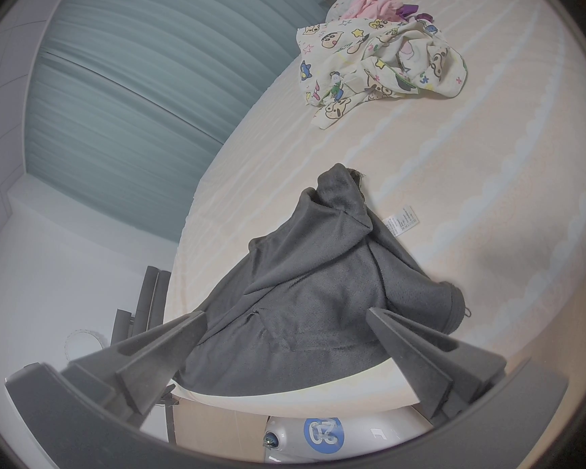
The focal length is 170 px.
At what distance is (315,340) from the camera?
0.142 m

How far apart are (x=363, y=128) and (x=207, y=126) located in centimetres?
160.6

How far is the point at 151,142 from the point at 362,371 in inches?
80.26

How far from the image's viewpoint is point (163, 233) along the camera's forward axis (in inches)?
81.81

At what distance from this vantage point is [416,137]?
15.4cm

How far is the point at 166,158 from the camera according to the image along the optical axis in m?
1.398

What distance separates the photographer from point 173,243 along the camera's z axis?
222.8cm

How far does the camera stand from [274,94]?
0.716m

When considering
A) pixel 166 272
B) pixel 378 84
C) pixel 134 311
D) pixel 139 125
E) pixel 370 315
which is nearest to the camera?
pixel 370 315

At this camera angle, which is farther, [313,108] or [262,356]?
[313,108]

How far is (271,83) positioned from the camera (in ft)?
3.755

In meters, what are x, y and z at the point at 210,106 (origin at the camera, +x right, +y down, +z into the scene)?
(-0.693, -1.087, 1.176)

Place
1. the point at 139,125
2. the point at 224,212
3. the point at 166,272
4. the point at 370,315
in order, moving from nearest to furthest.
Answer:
the point at 370,315
the point at 224,212
the point at 139,125
the point at 166,272

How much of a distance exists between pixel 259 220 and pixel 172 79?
1630 mm

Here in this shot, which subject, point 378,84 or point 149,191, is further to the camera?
point 149,191

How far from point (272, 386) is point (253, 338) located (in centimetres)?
6.3

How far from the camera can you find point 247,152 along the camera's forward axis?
1.863ft

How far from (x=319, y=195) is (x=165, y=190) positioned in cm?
211.1

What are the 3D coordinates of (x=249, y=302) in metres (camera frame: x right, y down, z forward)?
(-0.058, 0.091, 0.222)

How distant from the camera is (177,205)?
183.7 centimetres

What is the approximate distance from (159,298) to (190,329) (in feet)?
7.300

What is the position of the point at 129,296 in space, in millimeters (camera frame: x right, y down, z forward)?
(-1895, 755, 1488)
